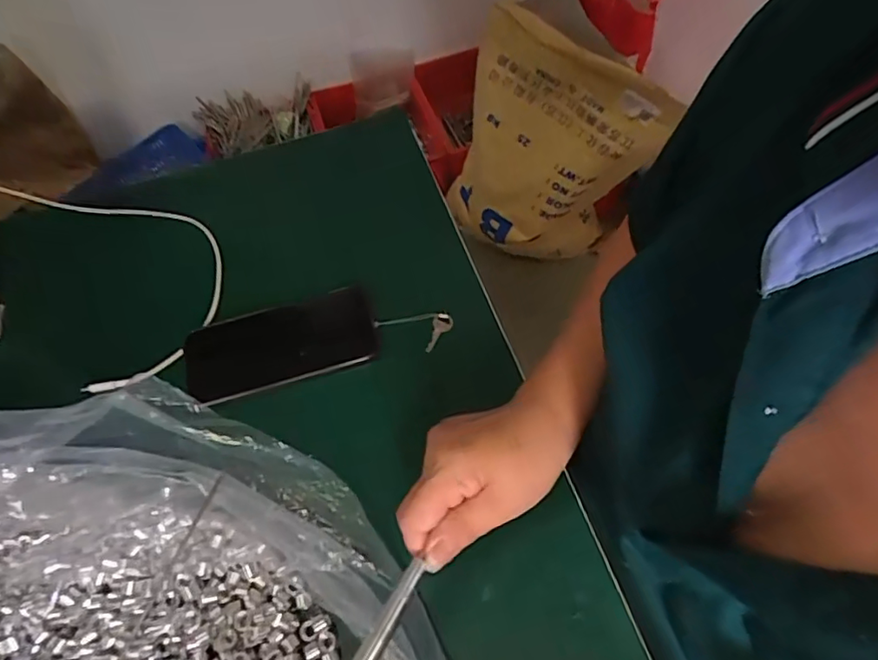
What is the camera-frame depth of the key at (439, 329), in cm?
48.0
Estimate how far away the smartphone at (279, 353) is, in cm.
47.3
